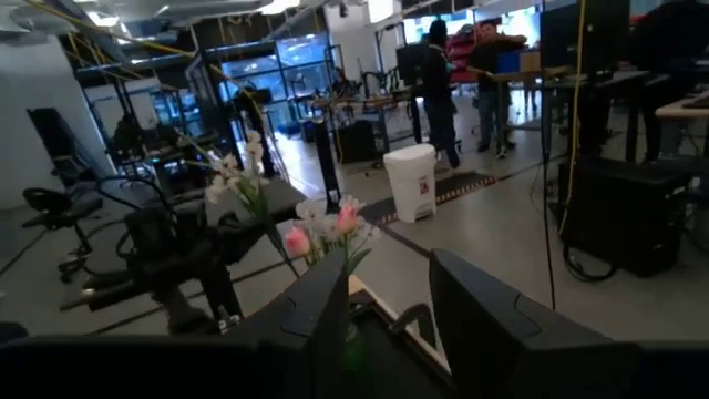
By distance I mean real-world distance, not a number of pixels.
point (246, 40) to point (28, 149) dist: 3.14 m
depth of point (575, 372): 0.05 m
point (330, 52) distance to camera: 5.38 m
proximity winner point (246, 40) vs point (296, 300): point (296, 300)
